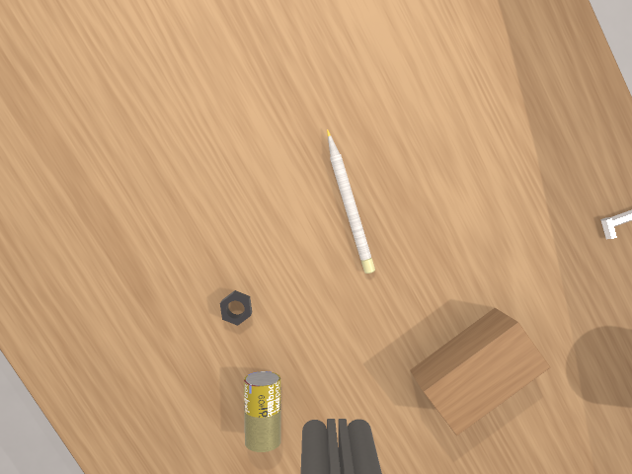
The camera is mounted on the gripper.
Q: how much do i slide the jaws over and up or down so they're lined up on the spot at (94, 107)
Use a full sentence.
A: The planar move that aligns the end effector with the spot at (94, 107) is 19.4 centimetres to the left and 13.4 centimetres up.
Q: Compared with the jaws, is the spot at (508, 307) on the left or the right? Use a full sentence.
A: Relative to my fingers, the spot at (508, 307) is on my right.
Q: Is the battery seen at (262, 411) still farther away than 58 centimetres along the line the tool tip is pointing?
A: no
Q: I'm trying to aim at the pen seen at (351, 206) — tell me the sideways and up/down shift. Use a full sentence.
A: For a straight-on approach to the pen seen at (351, 206), shift the end effector 2.9 centimetres to the right and 4.8 centimetres up.
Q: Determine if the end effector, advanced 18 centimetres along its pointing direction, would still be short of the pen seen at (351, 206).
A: yes
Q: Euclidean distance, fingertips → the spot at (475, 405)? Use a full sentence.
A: The spot at (475, 405) lies roughly 32.0 centimetres from the fingertips.
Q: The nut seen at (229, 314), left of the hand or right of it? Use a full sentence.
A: To reach the nut seen at (229, 314), the hand has to go left.
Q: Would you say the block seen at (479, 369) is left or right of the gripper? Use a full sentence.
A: The block seen at (479, 369) lies to the gripper's right.
